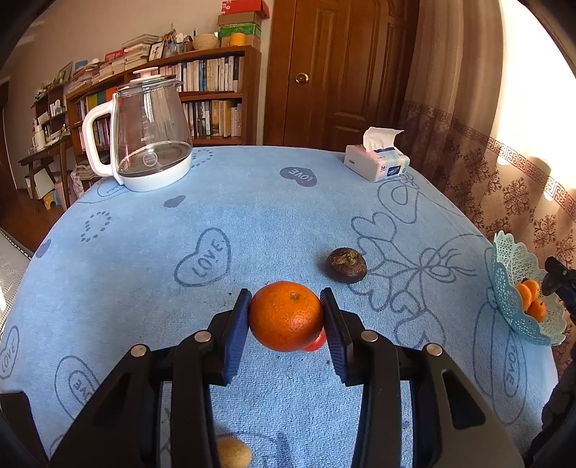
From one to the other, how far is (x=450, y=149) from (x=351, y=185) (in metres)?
0.80

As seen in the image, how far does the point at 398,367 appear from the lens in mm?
57

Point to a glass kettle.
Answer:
[148,137]

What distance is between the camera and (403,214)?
322 mm

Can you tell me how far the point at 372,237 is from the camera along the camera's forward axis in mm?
273

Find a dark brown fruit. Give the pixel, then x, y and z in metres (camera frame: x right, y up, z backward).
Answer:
(346, 265), at (0.059, -0.027, -0.208)

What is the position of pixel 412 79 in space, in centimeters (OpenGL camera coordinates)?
(64.7, 80.9, -77.6)

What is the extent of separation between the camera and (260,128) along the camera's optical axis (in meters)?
1.26

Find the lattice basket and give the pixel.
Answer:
[511, 274]

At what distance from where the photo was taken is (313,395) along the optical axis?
0.13 metres

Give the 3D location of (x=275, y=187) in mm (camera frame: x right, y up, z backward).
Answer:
(-16, 80, -345)

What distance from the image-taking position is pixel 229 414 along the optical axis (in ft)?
0.38

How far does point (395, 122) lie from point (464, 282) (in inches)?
47.99

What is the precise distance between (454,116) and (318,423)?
112.0 centimetres

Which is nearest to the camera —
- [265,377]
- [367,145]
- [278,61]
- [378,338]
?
[378,338]

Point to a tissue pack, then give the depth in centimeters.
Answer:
(376, 162), 37.9 centimeters

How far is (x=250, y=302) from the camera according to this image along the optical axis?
0.11 meters

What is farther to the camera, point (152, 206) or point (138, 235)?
point (152, 206)

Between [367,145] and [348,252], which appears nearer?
[348,252]

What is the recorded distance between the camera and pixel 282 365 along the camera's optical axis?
14.9 cm

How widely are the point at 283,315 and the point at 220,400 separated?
0.09 m
